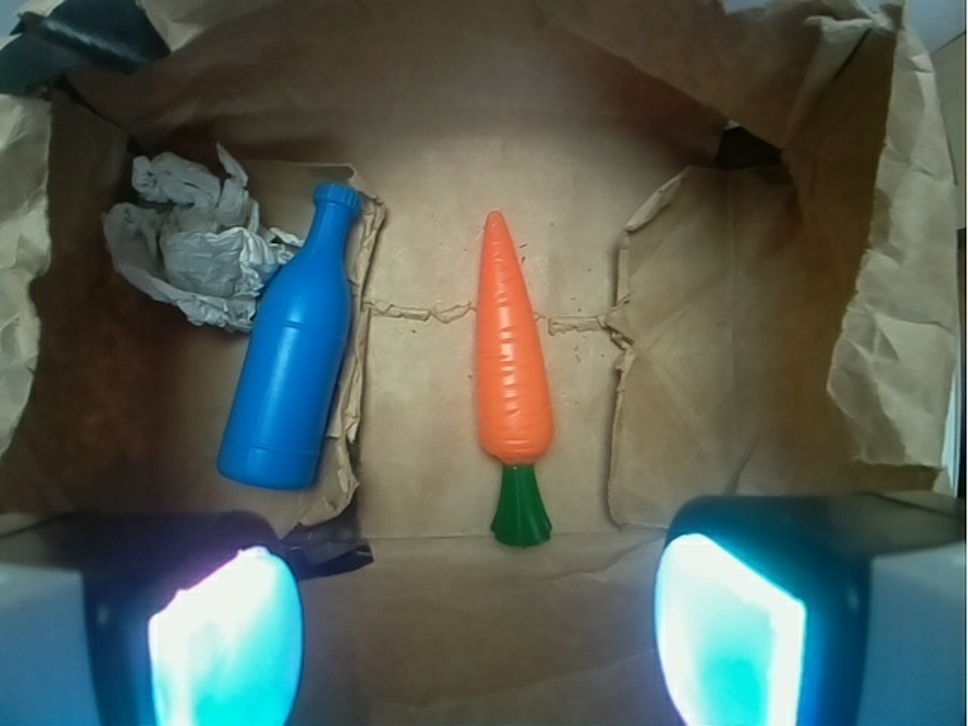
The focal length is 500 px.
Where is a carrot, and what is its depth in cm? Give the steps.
Pixel: (511, 344)
Edge pixels: (500, 211), (524, 546)
Apparent size = √((524 − 500)² + (546 − 211)²) = 336 px
Actual size ≈ 13.2 cm
Distance = focal length × actual size / apparent size = 500 × 13.2 / 336 = 19.6 cm
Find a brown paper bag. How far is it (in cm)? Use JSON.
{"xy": [893, 303], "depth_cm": 10.7}
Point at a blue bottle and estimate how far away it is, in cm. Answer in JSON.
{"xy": [291, 350], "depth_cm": 17.3}
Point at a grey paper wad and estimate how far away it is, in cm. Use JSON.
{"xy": [197, 241], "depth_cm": 16.5}
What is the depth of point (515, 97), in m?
0.199
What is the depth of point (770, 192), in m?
0.190
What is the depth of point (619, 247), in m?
0.211
